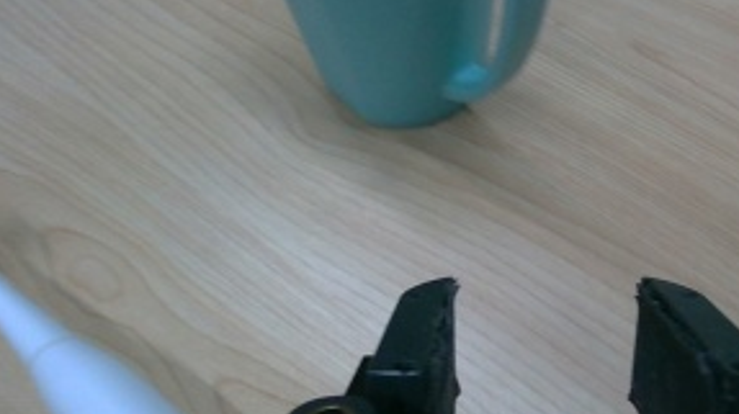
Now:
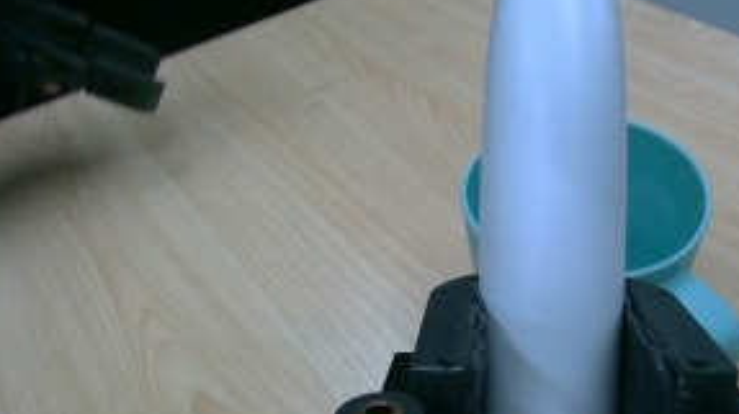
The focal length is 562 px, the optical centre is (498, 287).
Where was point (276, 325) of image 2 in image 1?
[58, 85]
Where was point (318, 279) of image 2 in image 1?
[107, 35]
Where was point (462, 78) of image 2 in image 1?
out of view
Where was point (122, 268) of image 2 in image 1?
out of view
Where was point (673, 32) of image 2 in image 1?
out of view
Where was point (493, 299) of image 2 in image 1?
moved
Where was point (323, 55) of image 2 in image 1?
out of view
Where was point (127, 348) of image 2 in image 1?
out of view
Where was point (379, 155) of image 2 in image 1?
out of view
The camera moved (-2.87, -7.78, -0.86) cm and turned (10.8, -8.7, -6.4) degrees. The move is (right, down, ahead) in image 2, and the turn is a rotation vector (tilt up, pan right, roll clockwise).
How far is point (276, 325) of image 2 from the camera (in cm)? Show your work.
Match in image 1: (58, 85)
Lens distortion: small
Without the rotation = (58, 85) rotated by (-10.8, 8.7, 6.4) degrees = (215, 175)
Shift in y = 175 - 325 = -150 px
Pixels from centre = 175 - 287 = -112 px
Depth = (focal length * move down - pixels from centre * move ahead) / shift = (562 * (-7.78) - (-112) * (-0.86)) / (-150) = (-4372.36 - 96.32) / (-150) = -4468.68 / (-150) = 29.8 cm
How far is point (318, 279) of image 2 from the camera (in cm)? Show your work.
Match in image 1: (107, 35)
Lens distortion: small
Without the rotation = (107, 35) rotated by (-10.8, 8.7, 6.4) degrees = (262, 137)
Shift in y = 137 - 279 = -142 px
Pixels from centre = 137 - 287 = -150 px
Depth = (focal length * move down - pixels from centre * move ahead) / shift = (562 * (-7.78) - (-150) * (-0.86)) / (-142) = (-4372.36 - 129) / (-142) = -4501.36 / (-142) = 31.7 cm
